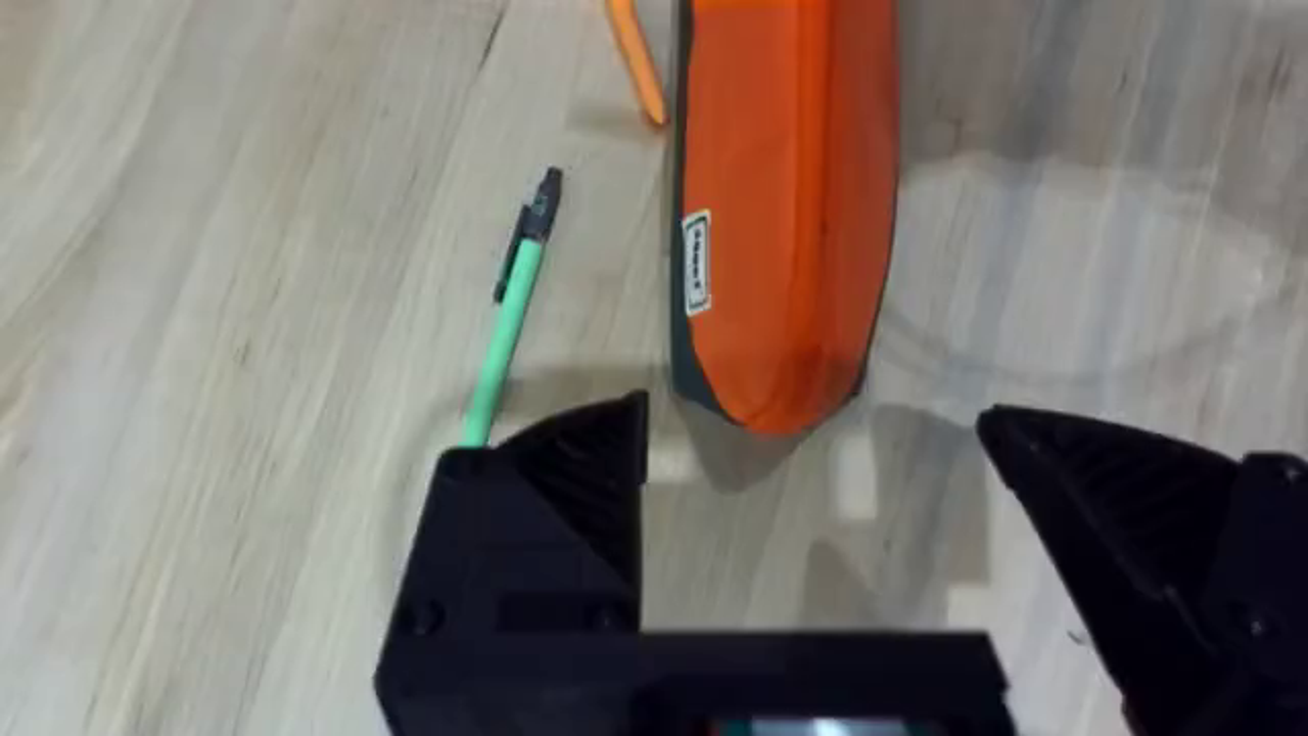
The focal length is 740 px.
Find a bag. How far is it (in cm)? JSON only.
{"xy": [787, 205], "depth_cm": 23.0}
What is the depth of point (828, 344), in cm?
24.4
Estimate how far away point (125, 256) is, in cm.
32.8
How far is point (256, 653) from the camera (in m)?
0.307
